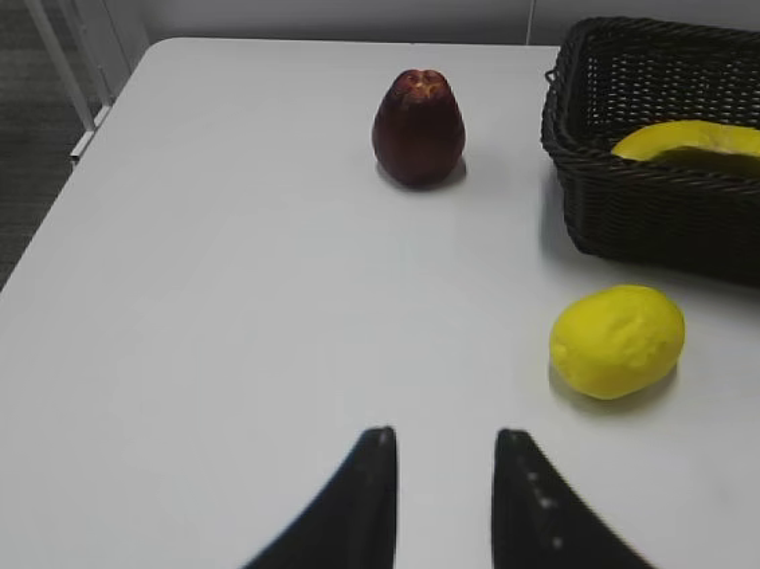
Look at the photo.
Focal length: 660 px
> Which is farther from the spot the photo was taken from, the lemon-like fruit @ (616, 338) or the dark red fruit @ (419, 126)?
The dark red fruit.
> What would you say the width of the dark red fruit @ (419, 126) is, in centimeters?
6.7cm.
